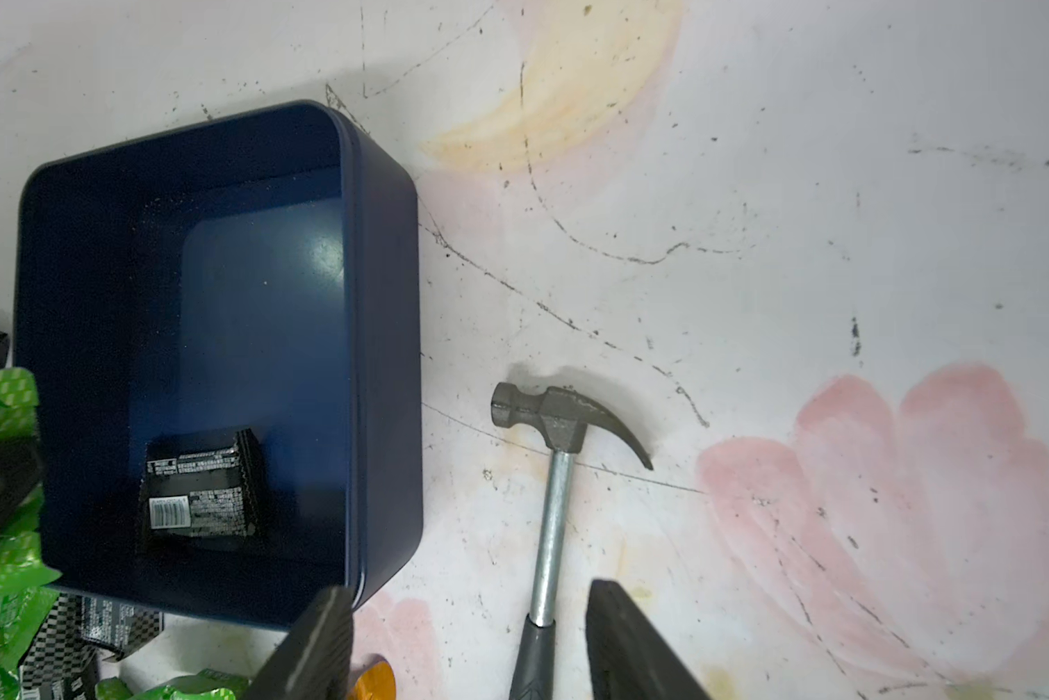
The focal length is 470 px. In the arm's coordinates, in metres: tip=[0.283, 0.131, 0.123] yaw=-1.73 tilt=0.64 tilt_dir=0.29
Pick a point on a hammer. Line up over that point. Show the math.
Hammer: at (556, 513)
Spot straight below the gripper: (543, 505)
Error right in the picture ≈ 0.005 m
Error up in the picture ≈ -0.002 m
Picture right, in the arm's axes = (cos(yaw), sin(yaw)) = (cos(-1.73), sin(-1.73)) = (-0.159, -0.987)
Picture up, in the arm's axes = (-sin(yaw), cos(yaw)) = (0.987, -0.159)
Move = error right × picture right + error up × picture up = 0.005 × (-0.159, -0.987) + (-0.002) × (0.987, -0.159) = (-0.003, -0.005) m
Goal = tip + move = (0.283, 0.131) + (-0.003, -0.005) = (0.280, 0.126) m
Length of the move = √((-0.003)² + (-0.005)²) = 0.006 m
Lined up before moving (within 0.02 m)? 0.006 < 0.02, so yes
